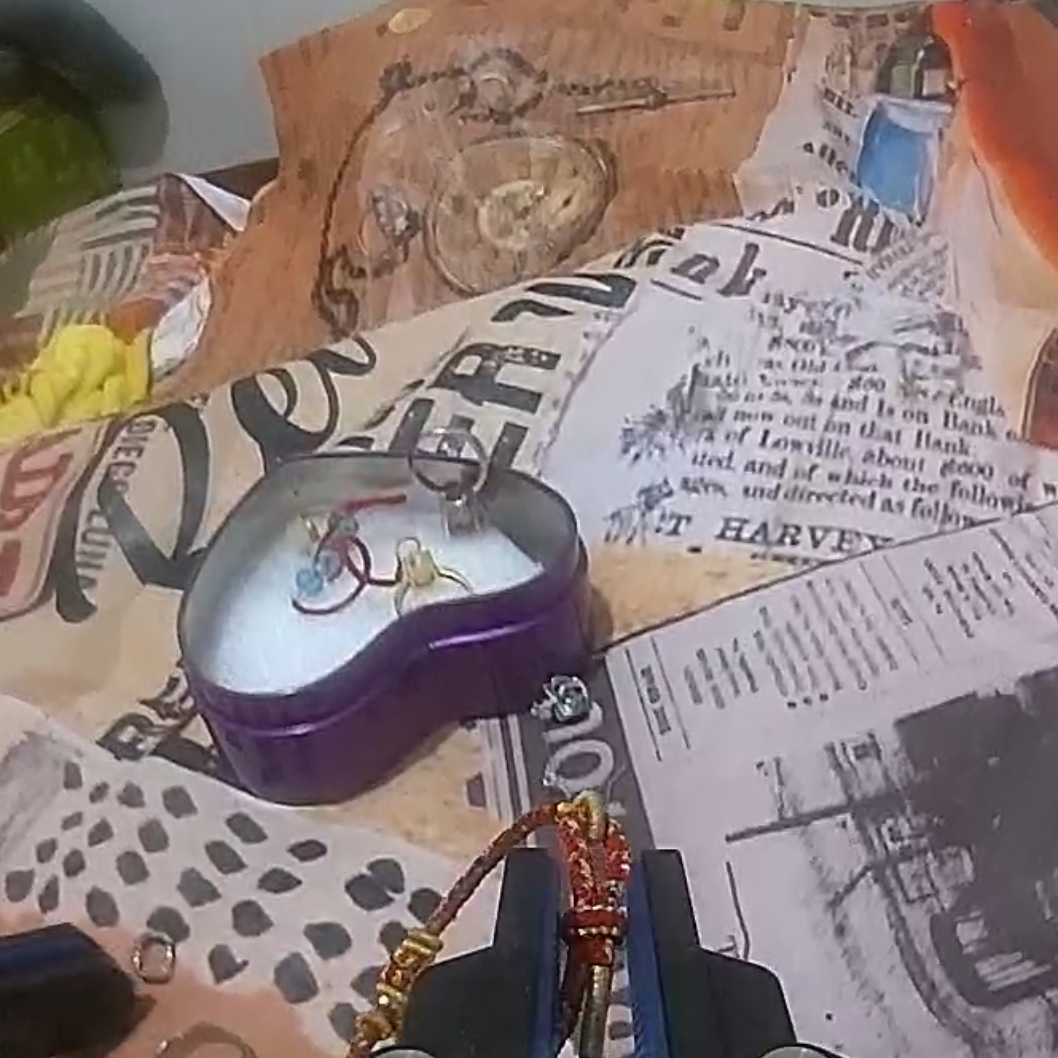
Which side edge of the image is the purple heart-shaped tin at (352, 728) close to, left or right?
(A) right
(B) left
(B) left
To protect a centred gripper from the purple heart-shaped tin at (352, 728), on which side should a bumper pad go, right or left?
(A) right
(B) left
(B) left
